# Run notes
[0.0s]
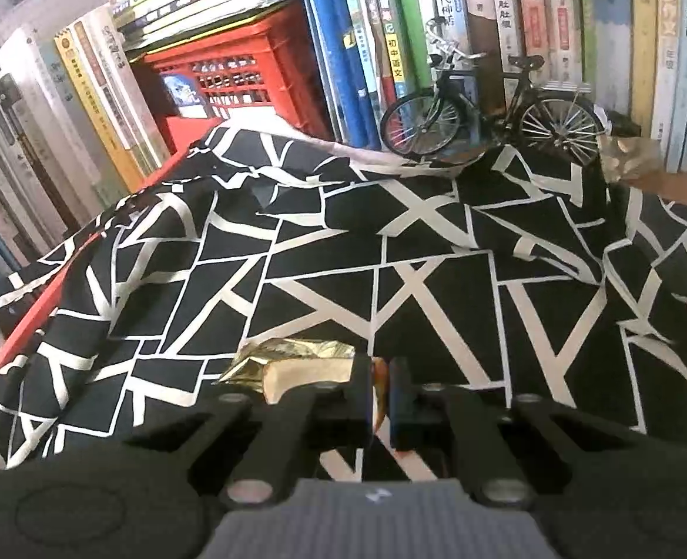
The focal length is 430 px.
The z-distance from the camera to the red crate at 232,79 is 38.3 centimetres.
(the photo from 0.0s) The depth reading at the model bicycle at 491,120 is 30.8 centimetres.
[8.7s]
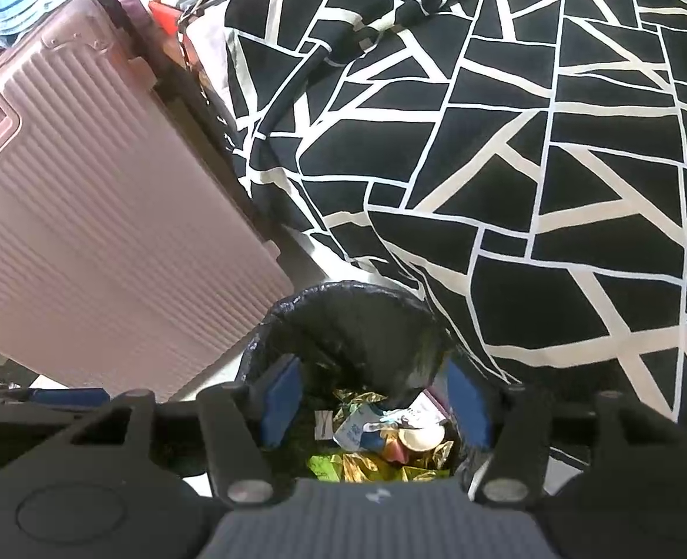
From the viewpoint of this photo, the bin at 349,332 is 56.7 centimetres away.
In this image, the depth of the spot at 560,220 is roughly 19.5 centimetres.
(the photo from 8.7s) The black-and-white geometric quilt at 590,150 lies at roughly 20.6 centimetres from the camera.
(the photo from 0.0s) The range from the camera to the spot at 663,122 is 24.7 centimetres.
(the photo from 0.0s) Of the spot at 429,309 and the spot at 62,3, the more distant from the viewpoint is the spot at 62,3.
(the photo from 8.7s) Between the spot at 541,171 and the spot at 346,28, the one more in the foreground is the spot at 541,171.
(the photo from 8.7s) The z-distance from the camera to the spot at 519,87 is 24.5 centimetres.
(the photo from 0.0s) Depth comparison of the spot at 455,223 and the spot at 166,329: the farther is the spot at 166,329.
